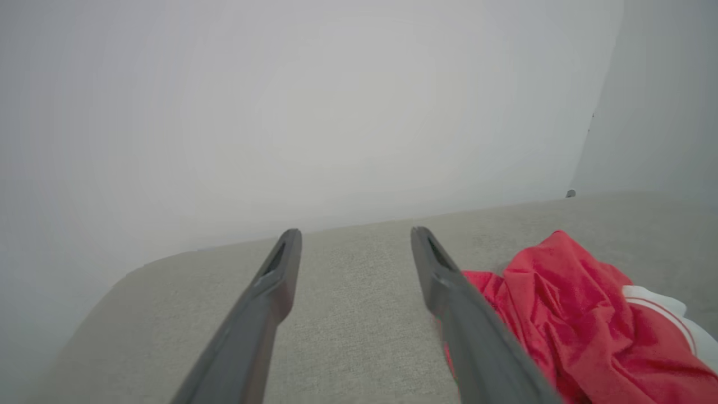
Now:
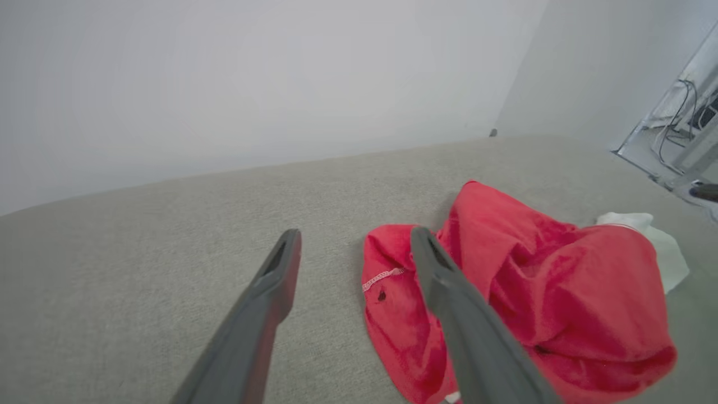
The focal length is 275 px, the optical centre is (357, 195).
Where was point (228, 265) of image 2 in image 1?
[327, 301]
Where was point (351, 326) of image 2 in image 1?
[433, 360]
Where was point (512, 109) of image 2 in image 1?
[589, 167]
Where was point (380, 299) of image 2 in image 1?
hidden
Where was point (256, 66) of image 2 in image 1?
[346, 146]
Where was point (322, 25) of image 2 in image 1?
[397, 111]
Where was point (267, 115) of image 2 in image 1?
[352, 183]
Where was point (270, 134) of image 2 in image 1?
[353, 199]
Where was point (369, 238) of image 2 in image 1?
hidden
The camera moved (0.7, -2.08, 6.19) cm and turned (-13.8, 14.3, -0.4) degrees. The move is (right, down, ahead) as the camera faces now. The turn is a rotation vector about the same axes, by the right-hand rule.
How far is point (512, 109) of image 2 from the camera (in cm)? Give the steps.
Match in image 1: (589, 167)
Lens distortion: too large to triangulate
Depth ≈ 71.8 cm
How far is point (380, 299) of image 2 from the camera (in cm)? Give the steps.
Match in image 1: hidden, so can't triangulate
Depth ≈ 23.4 cm
